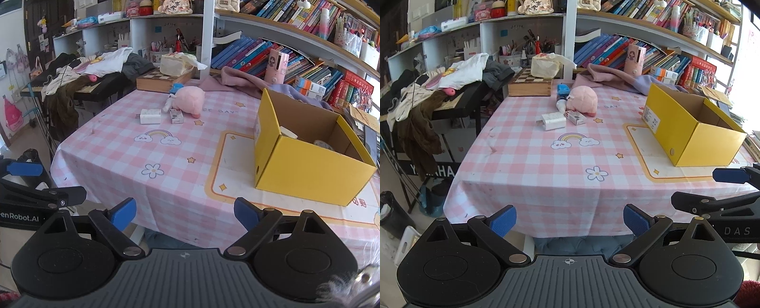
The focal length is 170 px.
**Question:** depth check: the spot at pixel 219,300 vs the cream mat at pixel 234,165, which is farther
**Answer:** cream mat at pixel 234,165

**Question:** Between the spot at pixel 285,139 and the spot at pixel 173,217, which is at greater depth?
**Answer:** spot at pixel 173,217

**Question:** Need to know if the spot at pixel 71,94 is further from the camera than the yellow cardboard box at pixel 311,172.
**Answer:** yes

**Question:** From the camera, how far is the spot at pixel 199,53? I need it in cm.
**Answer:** 71.7

